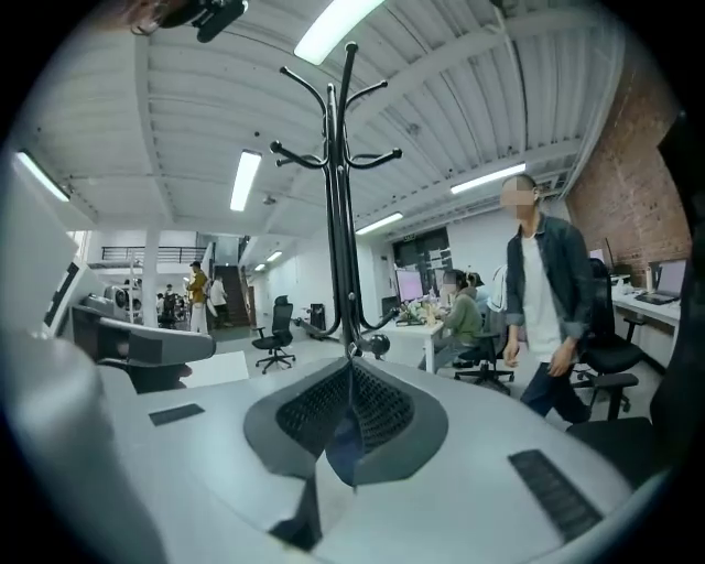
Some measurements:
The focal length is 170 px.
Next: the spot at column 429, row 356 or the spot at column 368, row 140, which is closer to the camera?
The spot at column 429, row 356 is in front.
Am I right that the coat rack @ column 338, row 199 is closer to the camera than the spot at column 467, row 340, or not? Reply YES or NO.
YES
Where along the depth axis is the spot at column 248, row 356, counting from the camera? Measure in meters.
Its depth is about 2.57m.
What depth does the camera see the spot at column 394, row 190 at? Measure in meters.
It's roughly 2.90m from the lens.
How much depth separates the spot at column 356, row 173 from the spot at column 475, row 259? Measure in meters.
Roughly 1.23m.
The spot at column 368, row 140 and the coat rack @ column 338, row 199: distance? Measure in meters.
approx 2.14m
